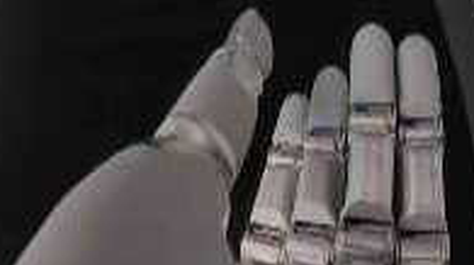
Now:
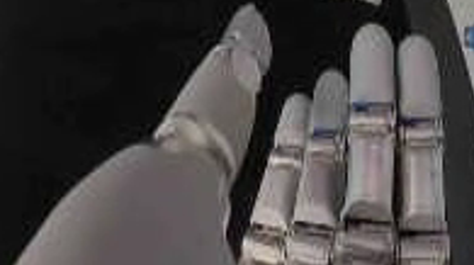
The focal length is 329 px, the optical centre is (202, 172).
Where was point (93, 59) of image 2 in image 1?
[120, 69]
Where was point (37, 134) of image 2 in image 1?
[66, 146]
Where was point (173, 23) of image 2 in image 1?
[200, 30]
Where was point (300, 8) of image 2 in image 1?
[326, 11]
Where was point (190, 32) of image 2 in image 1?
[217, 39]
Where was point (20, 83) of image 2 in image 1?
[46, 96]
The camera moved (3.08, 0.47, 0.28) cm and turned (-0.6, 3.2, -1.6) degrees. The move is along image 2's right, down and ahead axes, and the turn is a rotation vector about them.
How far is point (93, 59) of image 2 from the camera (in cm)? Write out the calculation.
Same point in image 1: (120, 69)
Lens distortion: too large to triangulate
Estimated depth ≈ 83.3 cm
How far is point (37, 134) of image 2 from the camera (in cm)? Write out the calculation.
Same point in image 1: (66, 146)
Lens distortion: too large to triangulate
Estimated depth ≈ 80.1 cm
